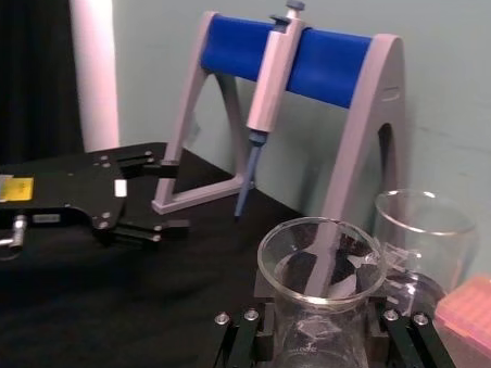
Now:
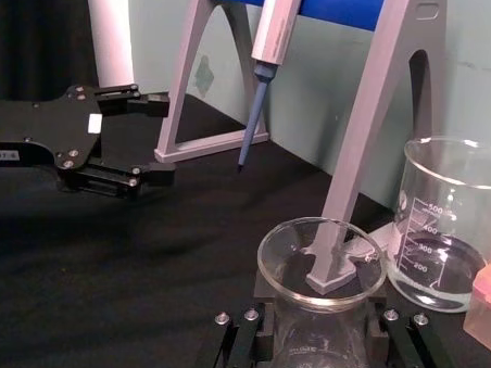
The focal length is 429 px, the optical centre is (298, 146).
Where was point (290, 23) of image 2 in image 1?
[279, 98]
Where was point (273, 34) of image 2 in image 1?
[265, 107]
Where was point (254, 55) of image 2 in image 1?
[249, 125]
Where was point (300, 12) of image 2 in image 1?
[287, 89]
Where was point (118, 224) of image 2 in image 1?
[128, 271]
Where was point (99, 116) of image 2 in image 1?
[123, 181]
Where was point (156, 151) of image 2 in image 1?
[154, 202]
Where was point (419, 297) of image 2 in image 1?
hidden
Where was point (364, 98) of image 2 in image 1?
[342, 163]
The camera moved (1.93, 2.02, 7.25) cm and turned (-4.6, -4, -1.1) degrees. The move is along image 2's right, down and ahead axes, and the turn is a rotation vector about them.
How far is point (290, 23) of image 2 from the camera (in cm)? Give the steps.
Match in image 1: (279, 98)
Lens distortion: small
With the camera's turn undone = (279, 98) rotated by (4.6, 4, 1.1) degrees = (310, 63)
Shift in y = 63 − 23 = 40 px
Pixels from centre = 63 − 146 = -83 px
Depth = (focal length × move down − pixels from centre × move ahead) ÷ shift = (429 × 2.02 − (-83) × 7.25) ÷ 40 = (866.58 − (-601.75)) ÷ 40 = 1468.33 ÷ 40 = 36.7 cm
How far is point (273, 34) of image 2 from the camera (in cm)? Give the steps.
Match in image 1: (265, 107)
Lens distortion: small
With the camera's turn undone = (265, 107) rotated by (4.6, 4, 1.1) degrees = (296, 72)
Shift in y = 72 − 34 = 38 px
Pixels from centre = 72 − 146 = -74 px
Depth = (focal length × move down − pixels from centre × move ahead) ÷ shift = (429 × 2.02 − (-74) × 7.25) ÷ 38 = (866.58 − (-536.5)) ÷ 38 = 1403.08 ÷ 38 = 36.9 cm
